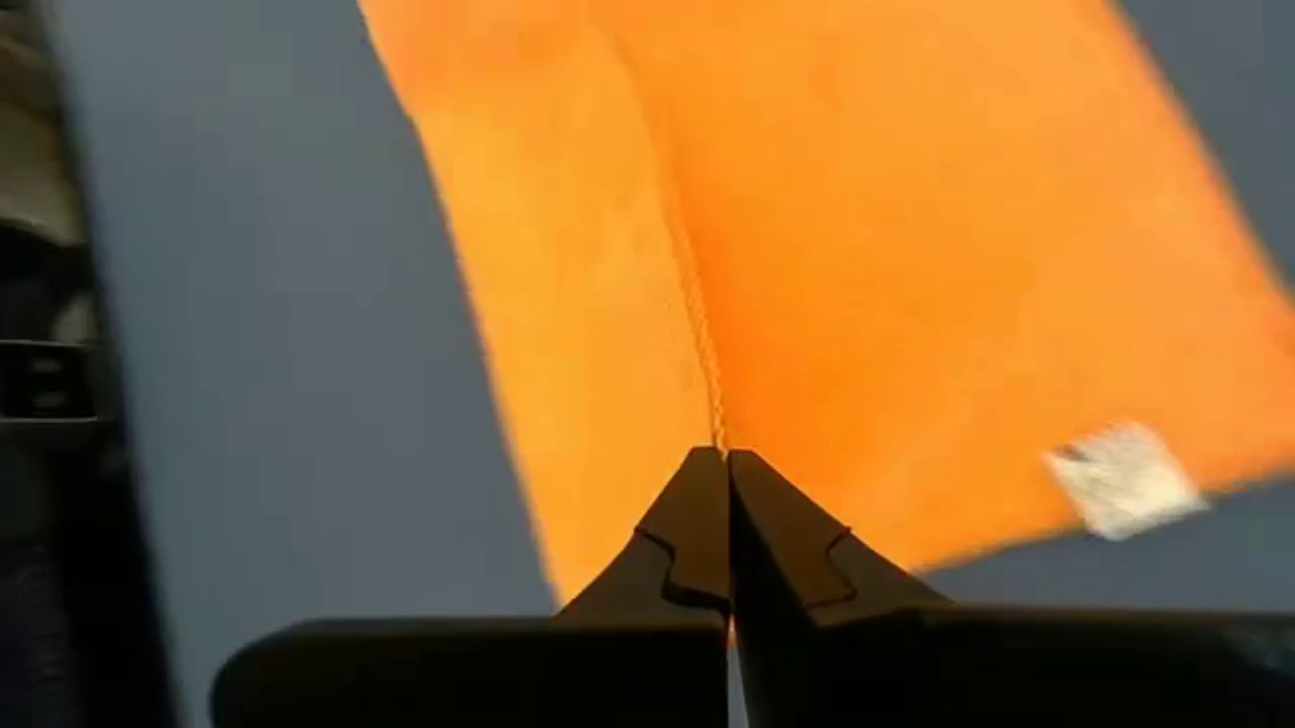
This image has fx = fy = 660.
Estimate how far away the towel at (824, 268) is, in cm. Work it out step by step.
Actual size ≈ 22.1 cm
Opposite edges: (473, 300), (1247, 230)
Apparent size = √((1247 − 473)² + (300 − 230)²) = 777 px
Distance from the camera = focal length × actual size / apparent size = 660 × 22.1 / 777 = 18.8 cm
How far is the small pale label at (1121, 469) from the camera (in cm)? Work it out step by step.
Actual size ≈ 2.4 cm
Opposite edges: (1105, 429), (1146, 530)
Apparent size = √((1146 − 1105)² + (530 − 429)²) = 109 px
Distance from the camera = focal length × actual size / apparent size = 660 × 2.4 / 109 = 14.5 cm
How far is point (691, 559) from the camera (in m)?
0.069
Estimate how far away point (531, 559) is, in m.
0.223
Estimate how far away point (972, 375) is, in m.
0.168
